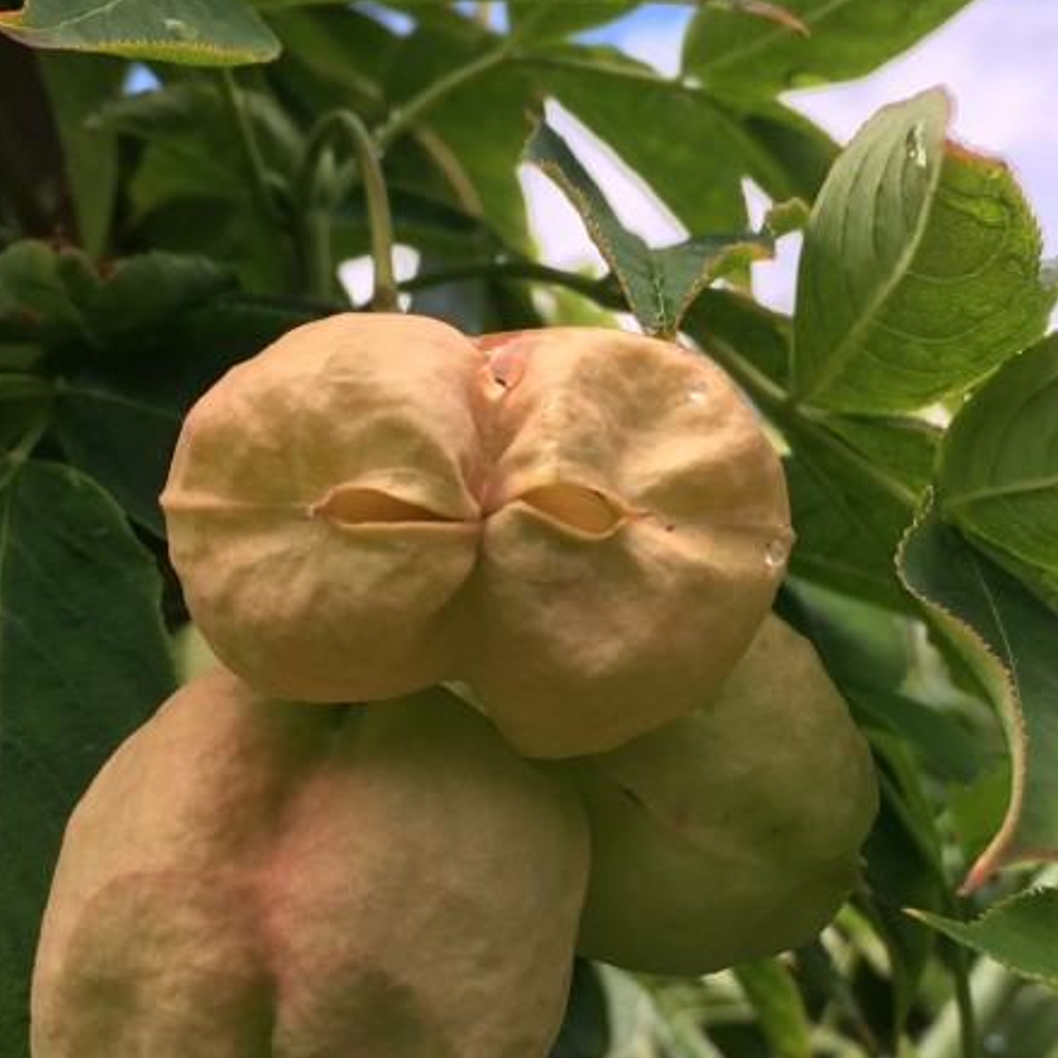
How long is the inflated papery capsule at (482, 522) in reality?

Approximately 3.2 centimetres

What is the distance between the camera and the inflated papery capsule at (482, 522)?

Approximately 15.0 centimetres

